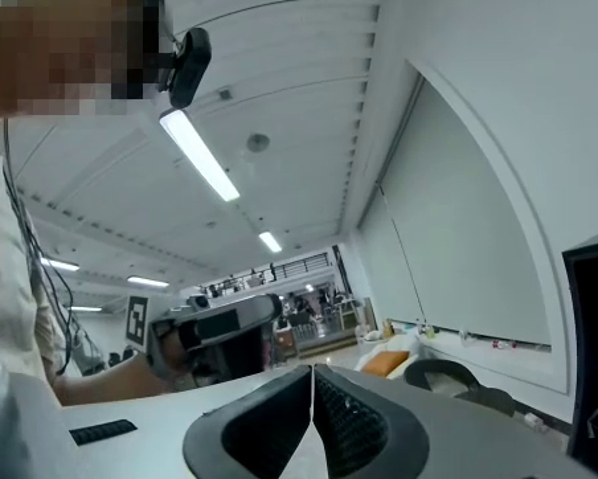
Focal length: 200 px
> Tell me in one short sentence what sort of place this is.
It is a large indoor room with a white ceiling, like a workshop or lab.
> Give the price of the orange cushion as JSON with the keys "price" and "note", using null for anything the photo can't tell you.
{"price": null, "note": "The photo doesn't show what the cushion cost."}
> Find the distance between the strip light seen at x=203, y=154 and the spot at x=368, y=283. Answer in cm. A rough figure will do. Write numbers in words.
three hundred seventy-seven centimetres
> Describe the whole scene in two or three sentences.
A wide, tilted view looks across a pale tabletop, with the dark tips of a gripper at the bottom edge. On the left, a person whose face is pixelated has an arm by a dark handheld device with a black-and-white square marker near it. Behind are a white seat with an orange cushion, a large covered window with small items on its sill, and a cluttered area further back.
